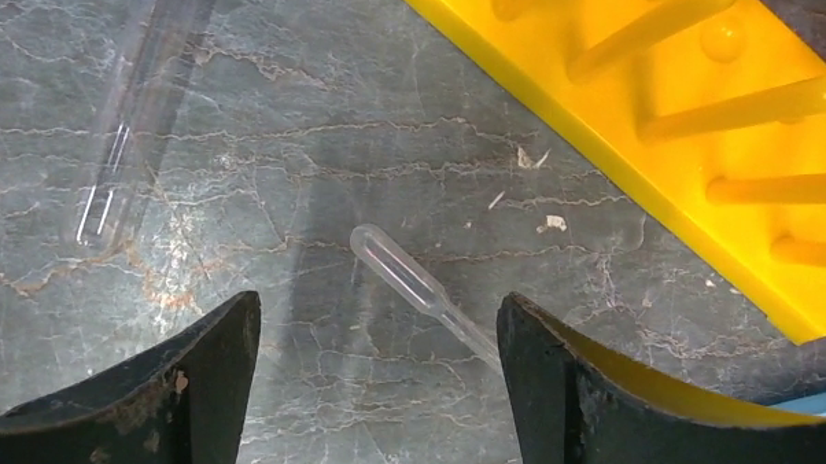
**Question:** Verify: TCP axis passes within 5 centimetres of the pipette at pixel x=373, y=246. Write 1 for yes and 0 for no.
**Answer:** 1

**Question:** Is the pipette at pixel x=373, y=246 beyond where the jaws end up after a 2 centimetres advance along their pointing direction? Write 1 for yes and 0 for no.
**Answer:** 1

